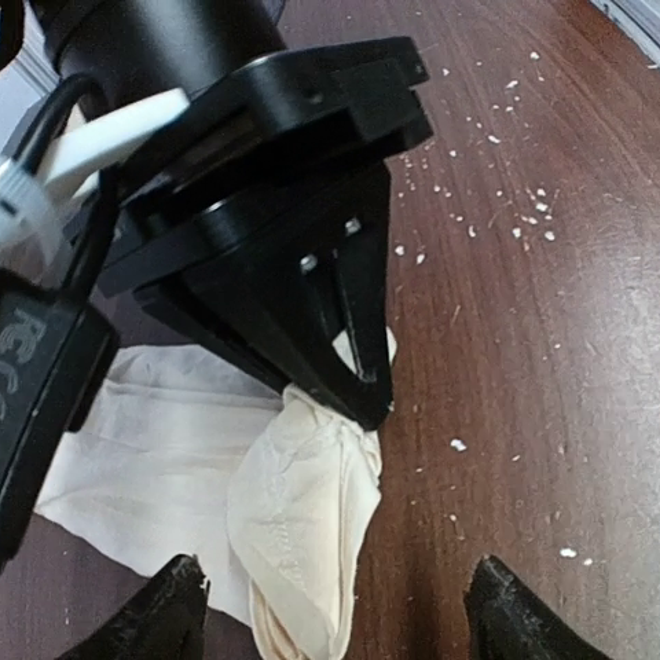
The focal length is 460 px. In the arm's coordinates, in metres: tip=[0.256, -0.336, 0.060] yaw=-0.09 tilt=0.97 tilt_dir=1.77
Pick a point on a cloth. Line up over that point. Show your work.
Cloth: at (190, 461)
Spot straight below the gripper: (393, 578)
Error right in the picture: about -0.078 m
Error up in the picture: about 0.042 m
Picture right, in the arm's axes = (cos(yaw), sin(yaw)) = (cos(-0.09), sin(-0.09)) = (0.996, -0.090)
Picture up, in the arm's axes = (-sin(yaw), cos(yaw)) = (0.090, 0.996)
Move = error right * picture right + error up * picture up = -0.078 * (0.996, -0.090) + 0.042 * (0.090, 0.996) = (-0.074, 0.049) m
New position = tip + move = (0.256, -0.336) + (-0.074, 0.049) = (0.182, -0.287) m
Length of the move = sqrt((-0.074)^2 + 0.049^2) = 0.089 m
Lined up before moving (within 0.02 m)? 0.089 >= 0.02, so no
